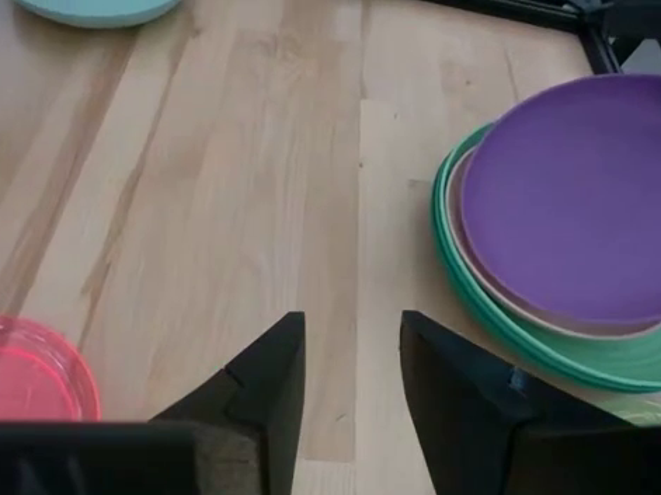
**Question:** How far does the camera sit from the point at x=381, y=296 (meters)? A rough figure will do. Digits only.
**Answer:** 0.36

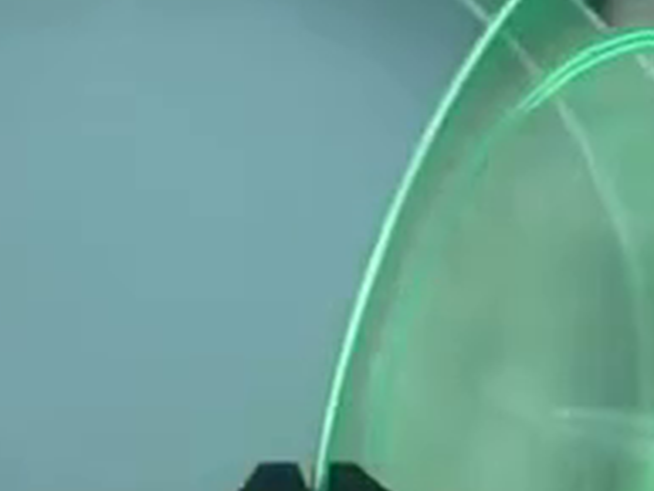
**Question:** How far does the camera sit from the point at x=238, y=445 (meters)? A rough figure will do. Digits only.
**Answer:** 0.23

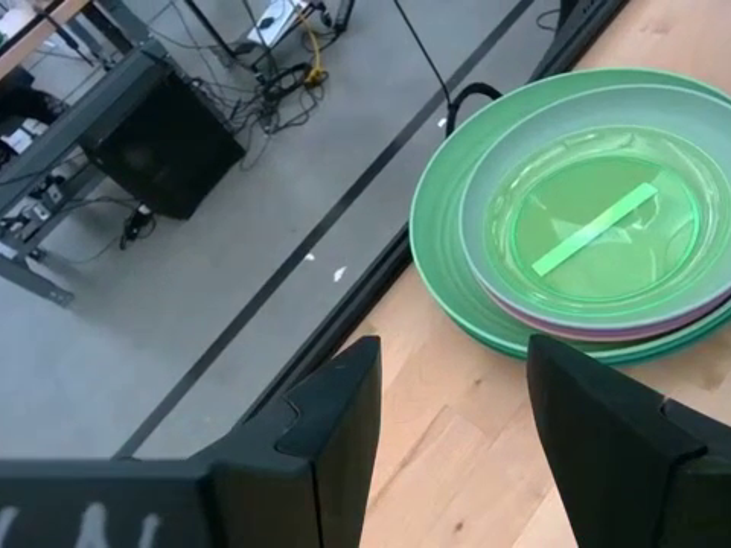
**Question:** How far does the camera sit from the point at x=75, y=360 (meters)? A rough figure will do. Digits only.
**Answer:** 2.18

